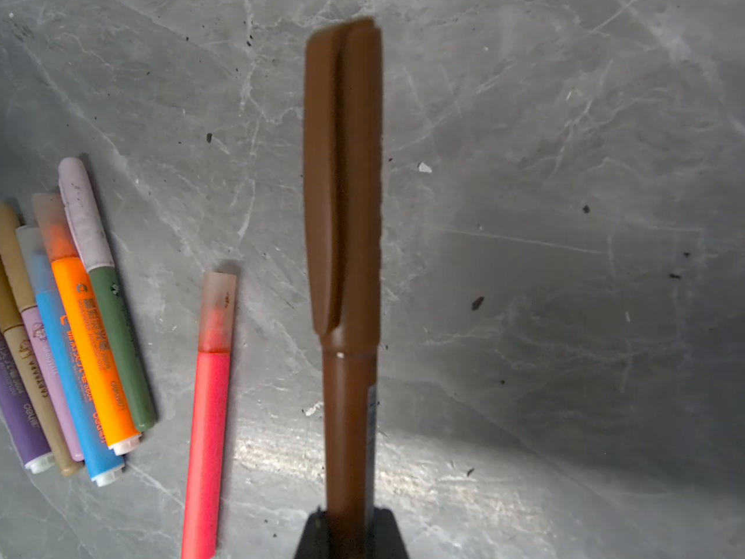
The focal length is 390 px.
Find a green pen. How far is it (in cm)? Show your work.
Location: (82, 208)
Opposite edges: (65, 158), (147, 429)
Size in pixels = sqrt((147 - 65)**2 + (429 - 158)**2) = 283 px
True size ~ 13.7 cm
Depth = focal length * true size / size in pixels = 390 * 13.7 / 283 = 18.9 cm
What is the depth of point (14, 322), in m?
0.211
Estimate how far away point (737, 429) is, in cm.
14.8
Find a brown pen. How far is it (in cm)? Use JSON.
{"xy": [342, 152], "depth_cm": 6.8}
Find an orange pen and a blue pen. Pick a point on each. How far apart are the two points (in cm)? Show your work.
Orange pen: pixel (73, 283), depth ~ 20.1 cm
Blue pen: pixel (105, 463), depth ~ 19.7 cm
Difference in the image plane ~ 8.7 cm
Depth difference = 20.1 - 19.7 = 0.4 cm
Distance = sqrt(difference in the image plane**2 + depth difference**2) = sqrt(8.7**2 + 0.4**2) = 8.7 cm
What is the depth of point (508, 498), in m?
0.166
